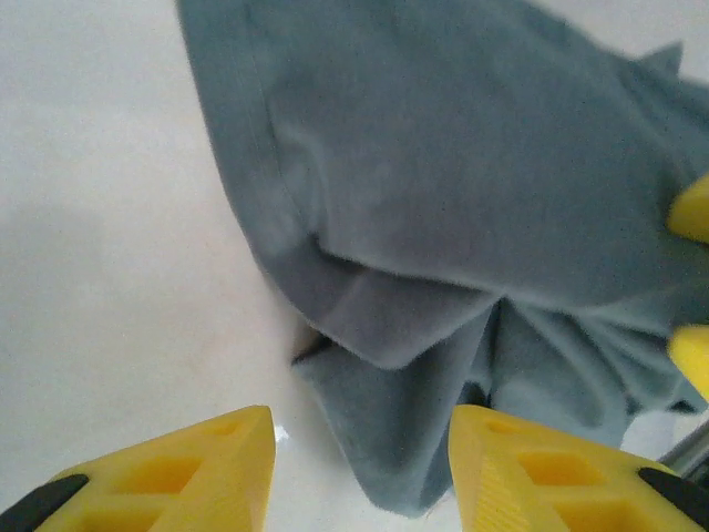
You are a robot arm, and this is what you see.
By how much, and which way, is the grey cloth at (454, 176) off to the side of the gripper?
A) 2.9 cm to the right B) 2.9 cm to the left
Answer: A
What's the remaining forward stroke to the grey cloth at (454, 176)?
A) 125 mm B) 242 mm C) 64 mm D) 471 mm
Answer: C
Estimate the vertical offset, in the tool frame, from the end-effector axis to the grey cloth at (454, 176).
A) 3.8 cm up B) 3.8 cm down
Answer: A
